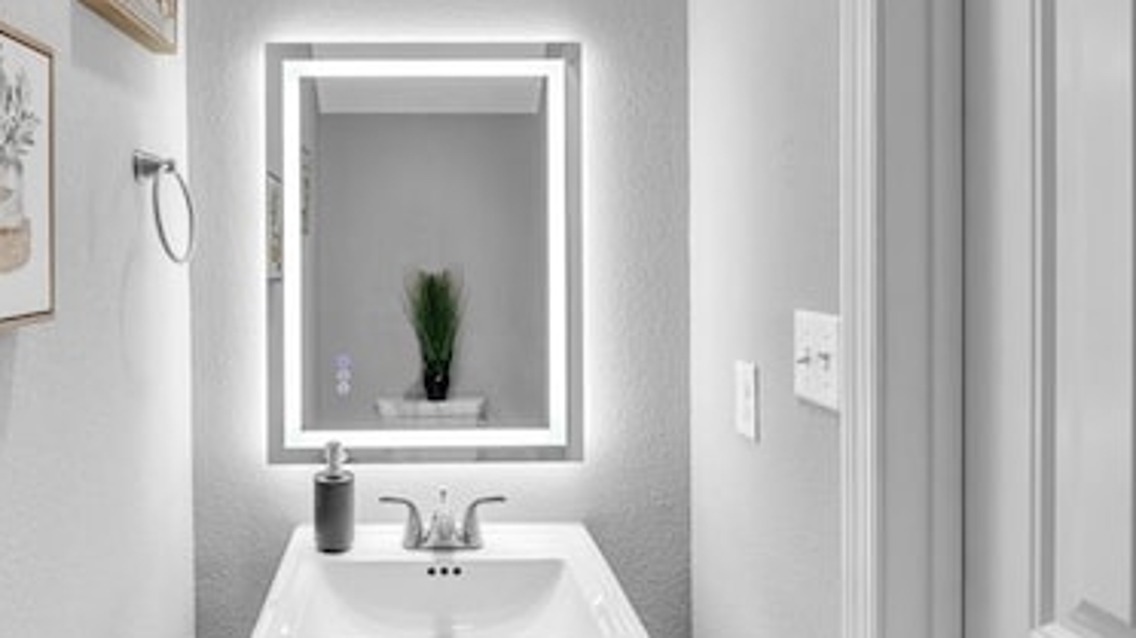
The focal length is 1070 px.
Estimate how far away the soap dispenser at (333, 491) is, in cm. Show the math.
Edge pixels: (334, 441), (333, 555)
Real span ≈ 19.8 cm
Span in pixels = √((334 − 333)² + (555 − 441)²) = 114 px
Distance from the camera = focal length × real span / span in pixels = 1070 × 19.8 / 114 = 185.8 cm
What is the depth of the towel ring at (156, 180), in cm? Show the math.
Edge pixels: (145, 150), (186, 264)
Real span ≈ 18.6 cm
Span in pixels = √((186 − 145)² + (264 − 150)²) = 121 px
Distance from the camera = focal length × real span / span in pixels = 1070 × 18.6 / 121 = 164.5 cm
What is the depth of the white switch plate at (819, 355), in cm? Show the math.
Edge pixels: (817, 311), (816, 407)
Real span ≈ 11.6 cm
Span in pixels = √((817 − 816)² + (407 − 311)²) = 96 px
Distance from the camera = focal length × real span / span in pixels = 1070 × 11.6 / 96 = 129.3 cm
